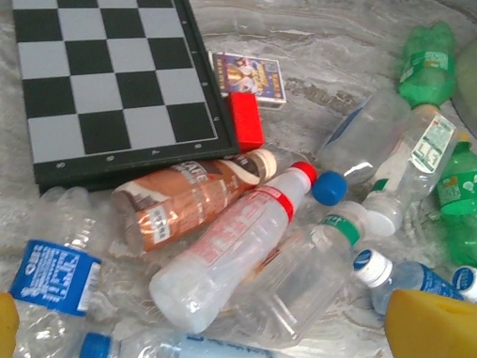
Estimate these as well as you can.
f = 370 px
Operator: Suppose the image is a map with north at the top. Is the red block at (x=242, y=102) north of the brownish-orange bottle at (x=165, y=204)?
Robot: yes
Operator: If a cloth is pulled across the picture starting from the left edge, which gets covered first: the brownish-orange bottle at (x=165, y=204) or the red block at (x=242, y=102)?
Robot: the brownish-orange bottle
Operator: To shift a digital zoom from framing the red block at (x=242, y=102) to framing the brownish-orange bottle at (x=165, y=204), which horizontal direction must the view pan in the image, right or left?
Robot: left
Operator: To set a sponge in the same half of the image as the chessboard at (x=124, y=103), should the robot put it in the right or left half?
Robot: left
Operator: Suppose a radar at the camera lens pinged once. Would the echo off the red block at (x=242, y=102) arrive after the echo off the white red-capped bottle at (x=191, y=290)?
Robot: yes
